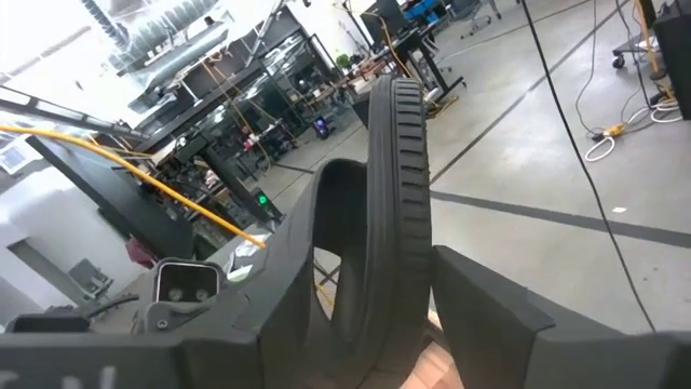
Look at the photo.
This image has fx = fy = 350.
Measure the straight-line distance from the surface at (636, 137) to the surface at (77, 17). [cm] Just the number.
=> 523.8
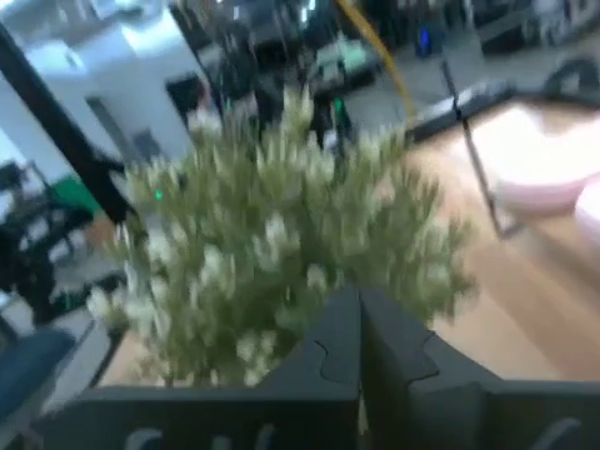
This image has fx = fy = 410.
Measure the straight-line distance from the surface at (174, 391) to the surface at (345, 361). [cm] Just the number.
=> 3.5
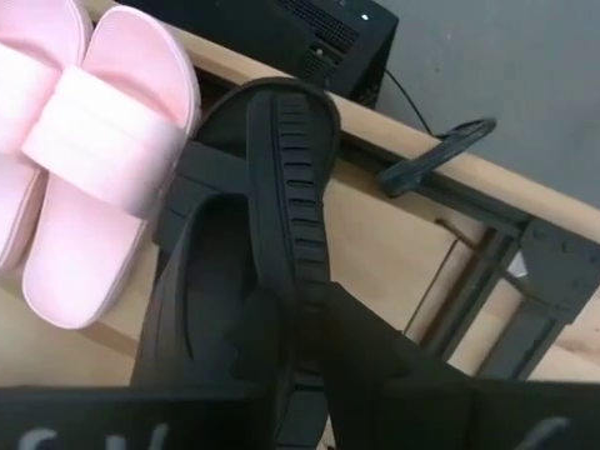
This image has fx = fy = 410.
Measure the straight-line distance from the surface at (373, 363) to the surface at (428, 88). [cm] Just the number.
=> 117.2
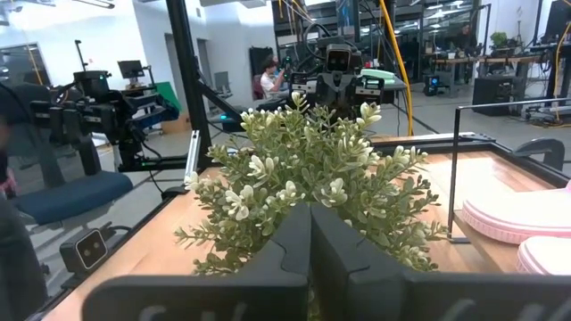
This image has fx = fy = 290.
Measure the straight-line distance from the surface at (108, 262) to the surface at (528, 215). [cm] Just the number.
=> 53.5
